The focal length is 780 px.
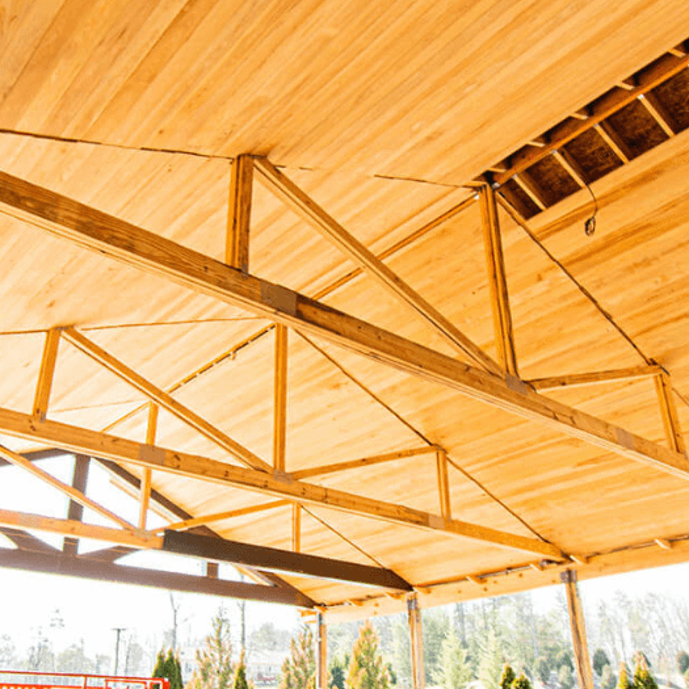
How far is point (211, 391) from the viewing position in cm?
1005

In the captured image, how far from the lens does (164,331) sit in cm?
790

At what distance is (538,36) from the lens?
496cm

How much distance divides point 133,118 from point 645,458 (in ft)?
17.1

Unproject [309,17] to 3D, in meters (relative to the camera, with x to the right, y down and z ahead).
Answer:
(-0.19, -1.77, 4.22)

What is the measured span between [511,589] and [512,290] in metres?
5.78

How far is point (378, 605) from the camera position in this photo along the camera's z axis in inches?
545

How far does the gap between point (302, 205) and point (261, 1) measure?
1779mm

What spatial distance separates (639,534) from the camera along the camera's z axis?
34.1ft

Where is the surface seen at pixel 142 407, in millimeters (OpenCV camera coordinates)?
(-2584, 807, 9838)

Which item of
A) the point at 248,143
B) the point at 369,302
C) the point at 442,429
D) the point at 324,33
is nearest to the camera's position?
the point at 324,33

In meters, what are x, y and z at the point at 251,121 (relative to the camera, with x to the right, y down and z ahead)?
(-0.60, -1.42, 4.96)

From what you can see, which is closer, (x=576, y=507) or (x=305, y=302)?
(x=305, y=302)

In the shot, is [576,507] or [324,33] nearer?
[324,33]

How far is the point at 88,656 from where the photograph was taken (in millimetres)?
48217

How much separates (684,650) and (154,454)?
6467cm

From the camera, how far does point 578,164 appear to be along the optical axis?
22.5 ft

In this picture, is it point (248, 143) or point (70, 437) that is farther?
point (70, 437)

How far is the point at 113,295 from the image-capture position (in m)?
6.64

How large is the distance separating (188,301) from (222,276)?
273 cm

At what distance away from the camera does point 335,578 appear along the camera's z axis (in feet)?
37.5

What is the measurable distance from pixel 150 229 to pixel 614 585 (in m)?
68.9

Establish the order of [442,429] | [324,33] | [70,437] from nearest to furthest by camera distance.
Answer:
[324,33]
[70,437]
[442,429]
